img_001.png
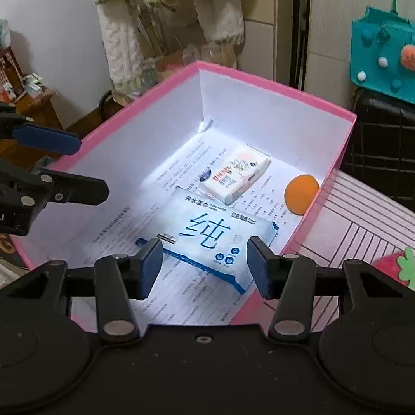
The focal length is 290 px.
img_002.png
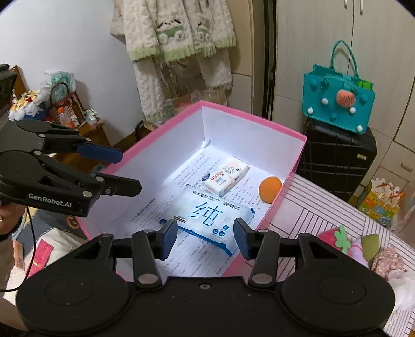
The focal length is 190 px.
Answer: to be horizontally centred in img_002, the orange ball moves left.
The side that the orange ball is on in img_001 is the right.
